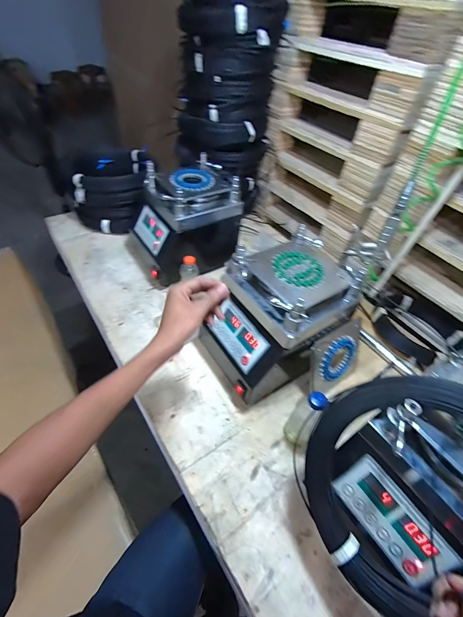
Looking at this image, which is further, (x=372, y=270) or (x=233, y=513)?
(x=372, y=270)

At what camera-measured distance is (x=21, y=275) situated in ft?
3.68

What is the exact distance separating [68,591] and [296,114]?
1.51 meters

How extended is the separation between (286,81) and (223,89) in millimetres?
269

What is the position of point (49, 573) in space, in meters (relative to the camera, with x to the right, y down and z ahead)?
(-0.328, 0.479, 0.527)

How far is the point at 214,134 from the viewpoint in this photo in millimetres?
1036

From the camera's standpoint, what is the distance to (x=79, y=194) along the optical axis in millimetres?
976

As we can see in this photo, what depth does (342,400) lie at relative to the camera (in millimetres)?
461

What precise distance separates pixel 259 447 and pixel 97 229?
3.081ft

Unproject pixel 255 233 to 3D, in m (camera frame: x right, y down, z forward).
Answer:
(0.079, -0.247, 0.958)

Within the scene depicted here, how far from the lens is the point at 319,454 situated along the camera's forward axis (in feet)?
1.54

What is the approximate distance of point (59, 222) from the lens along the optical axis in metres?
1.09

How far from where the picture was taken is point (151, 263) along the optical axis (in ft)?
2.86

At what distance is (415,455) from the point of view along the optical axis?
40.8cm

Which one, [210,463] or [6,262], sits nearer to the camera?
[210,463]

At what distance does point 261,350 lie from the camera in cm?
59.5

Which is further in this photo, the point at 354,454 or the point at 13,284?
the point at 13,284

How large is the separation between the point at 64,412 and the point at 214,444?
0.34 m

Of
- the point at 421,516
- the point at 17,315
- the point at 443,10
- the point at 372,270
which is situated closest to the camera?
the point at 421,516

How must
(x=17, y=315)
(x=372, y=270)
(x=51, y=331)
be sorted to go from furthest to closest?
(x=51, y=331), (x=17, y=315), (x=372, y=270)

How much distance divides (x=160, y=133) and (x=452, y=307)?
1.71m

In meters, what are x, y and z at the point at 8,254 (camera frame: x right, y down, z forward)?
(-0.871, -0.211, 1.142)

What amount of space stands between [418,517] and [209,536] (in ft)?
1.11
